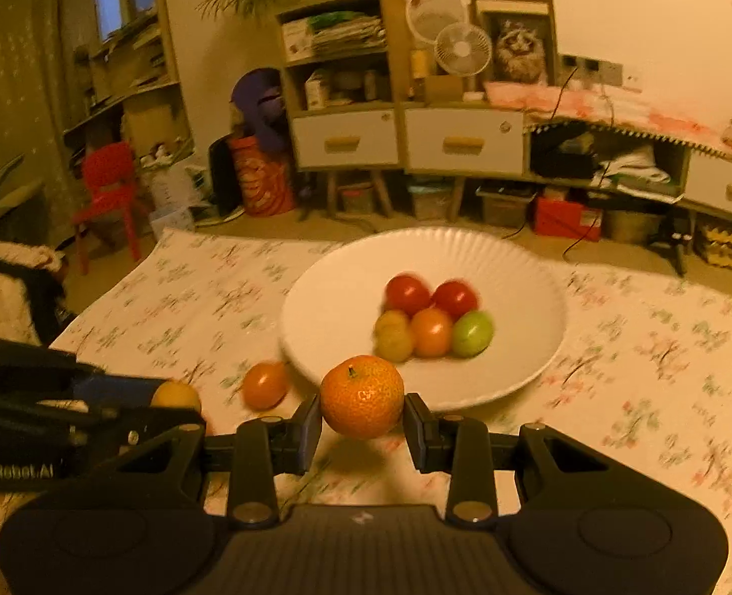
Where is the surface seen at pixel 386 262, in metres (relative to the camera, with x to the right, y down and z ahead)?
(0.019, -0.031, 0.335)

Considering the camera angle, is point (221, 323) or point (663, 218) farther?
point (663, 218)

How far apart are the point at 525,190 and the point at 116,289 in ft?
3.587

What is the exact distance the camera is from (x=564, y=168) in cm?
93.4

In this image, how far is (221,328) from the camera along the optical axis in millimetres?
325

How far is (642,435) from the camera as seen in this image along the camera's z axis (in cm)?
17.5

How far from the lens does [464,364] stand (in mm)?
240

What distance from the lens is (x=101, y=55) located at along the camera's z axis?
151.5 cm

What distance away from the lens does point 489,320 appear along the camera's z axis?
24.3cm

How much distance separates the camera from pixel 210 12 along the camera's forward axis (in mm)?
1221

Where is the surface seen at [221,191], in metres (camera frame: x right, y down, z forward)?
(-0.582, -0.437, 1.396)

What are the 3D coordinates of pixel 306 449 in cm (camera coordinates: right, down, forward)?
(-1.8, 4.4, 10.3)

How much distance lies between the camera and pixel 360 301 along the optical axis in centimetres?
31.0

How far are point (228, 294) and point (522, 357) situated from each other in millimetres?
284

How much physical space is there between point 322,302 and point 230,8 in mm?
1645

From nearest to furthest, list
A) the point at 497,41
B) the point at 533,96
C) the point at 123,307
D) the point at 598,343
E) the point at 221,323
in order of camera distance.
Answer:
the point at 598,343, the point at 221,323, the point at 123,307, the point at 533,96, the point at 497,41

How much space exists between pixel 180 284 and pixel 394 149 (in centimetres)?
88.9

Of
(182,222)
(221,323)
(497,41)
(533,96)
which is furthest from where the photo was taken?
(182,222)

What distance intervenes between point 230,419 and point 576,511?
0.239m

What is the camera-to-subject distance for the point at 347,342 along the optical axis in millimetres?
271

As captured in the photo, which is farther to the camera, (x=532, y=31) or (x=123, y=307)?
(x=532, y=31)

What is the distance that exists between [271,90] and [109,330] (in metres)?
1.163

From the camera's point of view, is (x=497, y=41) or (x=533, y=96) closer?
(x=533, y=96)
